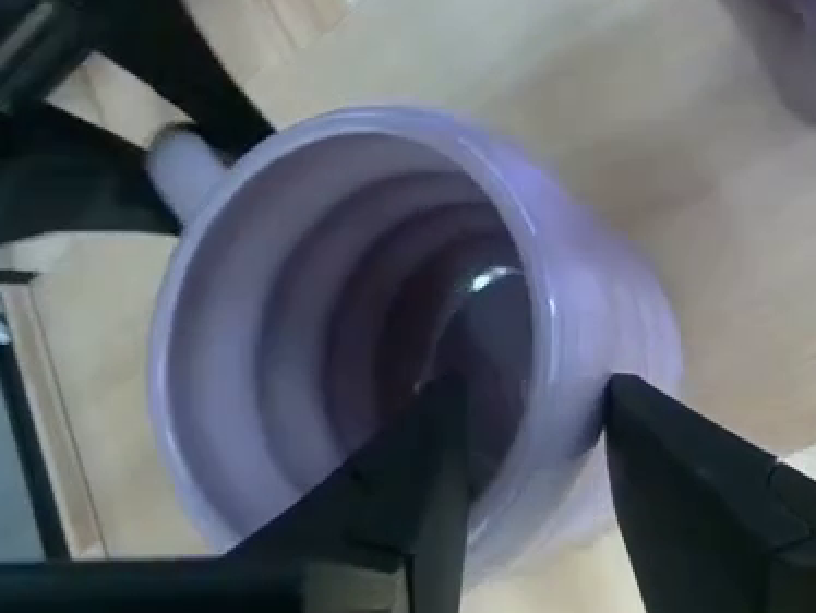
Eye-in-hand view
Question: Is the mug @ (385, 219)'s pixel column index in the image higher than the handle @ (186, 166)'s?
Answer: yes

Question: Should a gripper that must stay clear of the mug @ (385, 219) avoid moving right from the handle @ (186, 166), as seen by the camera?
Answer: yes

